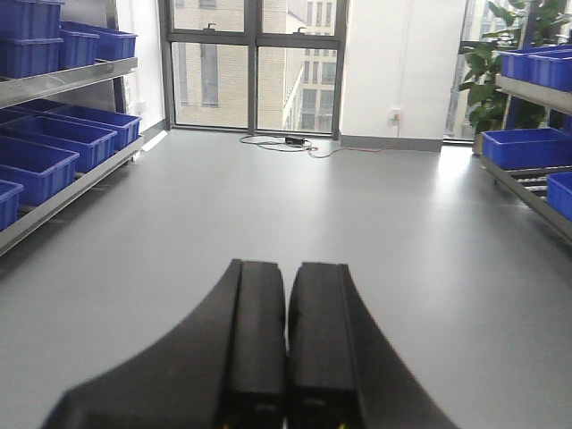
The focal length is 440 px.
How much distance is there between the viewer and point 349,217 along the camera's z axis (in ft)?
7.948

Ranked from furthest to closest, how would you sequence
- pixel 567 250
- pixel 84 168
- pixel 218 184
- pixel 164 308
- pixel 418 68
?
pixel 418 68, pixel 218 184, pixel 84 168, pixel 567 250, pixel 164 308

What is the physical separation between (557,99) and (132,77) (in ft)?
8.844

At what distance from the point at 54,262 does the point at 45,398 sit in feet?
2.536

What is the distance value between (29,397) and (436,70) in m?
3.112

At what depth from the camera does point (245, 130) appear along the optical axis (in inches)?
152.49

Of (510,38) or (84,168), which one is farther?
(510,38)

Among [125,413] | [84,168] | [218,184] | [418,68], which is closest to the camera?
[125,413]

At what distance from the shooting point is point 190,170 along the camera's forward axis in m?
3.092

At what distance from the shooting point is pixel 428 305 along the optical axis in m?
1.700

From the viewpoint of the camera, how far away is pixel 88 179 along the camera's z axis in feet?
7.839

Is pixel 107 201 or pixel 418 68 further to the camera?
pixel 418 68

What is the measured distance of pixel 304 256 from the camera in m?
2.027

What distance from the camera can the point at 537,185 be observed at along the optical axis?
243.2cm

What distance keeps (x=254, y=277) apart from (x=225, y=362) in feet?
0.124

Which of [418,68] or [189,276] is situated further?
[418,68]

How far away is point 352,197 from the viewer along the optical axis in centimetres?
268.9

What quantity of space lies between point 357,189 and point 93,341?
1.816 meters

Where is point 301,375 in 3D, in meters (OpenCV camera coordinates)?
(0.005, 0.034, 0.084)

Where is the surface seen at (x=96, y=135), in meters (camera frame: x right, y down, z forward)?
(-1.051, -0.350, 2.611)

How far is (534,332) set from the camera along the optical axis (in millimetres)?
1559

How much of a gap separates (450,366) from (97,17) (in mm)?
2869

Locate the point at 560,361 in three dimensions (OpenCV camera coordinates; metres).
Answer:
(0.916, 0.536, 1.426)
